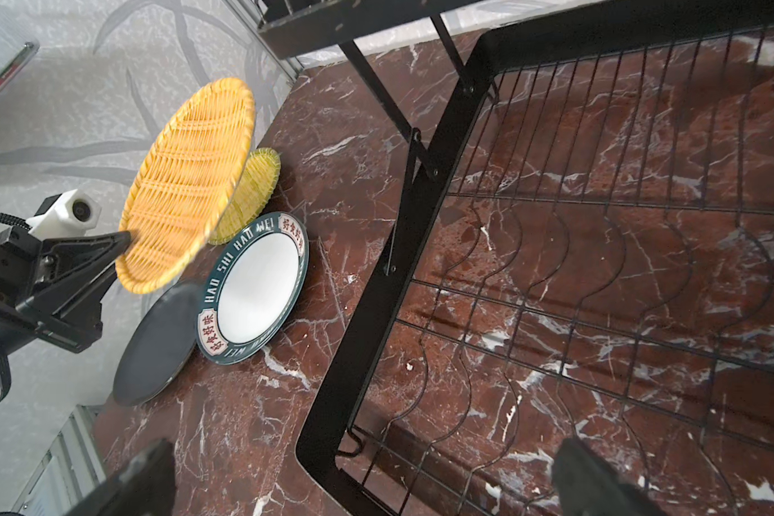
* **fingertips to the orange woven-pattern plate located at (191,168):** 298 millimetres.
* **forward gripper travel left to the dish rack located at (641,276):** 171 millimetres.
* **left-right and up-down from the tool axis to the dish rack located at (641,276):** Right by 200 millimetres and down by 57 millimetres.
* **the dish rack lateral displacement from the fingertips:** Right by 200 millimetres.
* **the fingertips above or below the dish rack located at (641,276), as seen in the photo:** Below.
